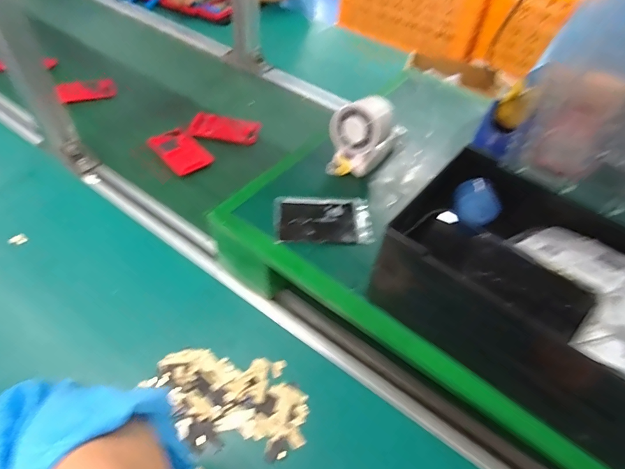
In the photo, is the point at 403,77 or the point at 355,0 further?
the point at 355,0

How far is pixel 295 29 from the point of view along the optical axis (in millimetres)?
1198

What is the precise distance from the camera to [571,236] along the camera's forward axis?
0.378 meters

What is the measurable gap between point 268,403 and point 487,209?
0.308 metres

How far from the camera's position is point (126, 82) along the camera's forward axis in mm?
835

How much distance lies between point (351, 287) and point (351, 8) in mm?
1690

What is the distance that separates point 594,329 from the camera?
31.7 centimetres

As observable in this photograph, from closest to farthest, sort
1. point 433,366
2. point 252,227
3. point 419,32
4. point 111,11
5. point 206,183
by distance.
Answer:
point 433,366
point 252,227
point 206,183
point 111,11
point 419,32

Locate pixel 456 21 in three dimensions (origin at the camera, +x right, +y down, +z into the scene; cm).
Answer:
(58.3, -86.2, 163.1)

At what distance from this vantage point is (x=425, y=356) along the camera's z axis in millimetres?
392

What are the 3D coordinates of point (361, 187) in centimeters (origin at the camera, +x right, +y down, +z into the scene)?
(6.4, -6.3, 53.1)

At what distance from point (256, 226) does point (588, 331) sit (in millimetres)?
330

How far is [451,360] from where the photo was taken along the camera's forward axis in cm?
38.8

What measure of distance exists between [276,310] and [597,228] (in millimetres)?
373

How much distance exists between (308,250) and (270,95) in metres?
0.497

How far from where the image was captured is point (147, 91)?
32.80 inches

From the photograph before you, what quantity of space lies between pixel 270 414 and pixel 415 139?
41.9 cm

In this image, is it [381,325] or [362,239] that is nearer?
[381,325]

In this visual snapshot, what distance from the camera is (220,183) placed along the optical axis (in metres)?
0.670

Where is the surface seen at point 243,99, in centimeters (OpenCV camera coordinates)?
(-14.2, -27.8, 82.7)

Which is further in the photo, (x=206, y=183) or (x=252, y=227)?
(x=206, y=183)

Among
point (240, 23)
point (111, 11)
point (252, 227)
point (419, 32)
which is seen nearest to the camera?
point (252, 227)

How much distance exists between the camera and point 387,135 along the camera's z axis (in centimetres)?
52.5
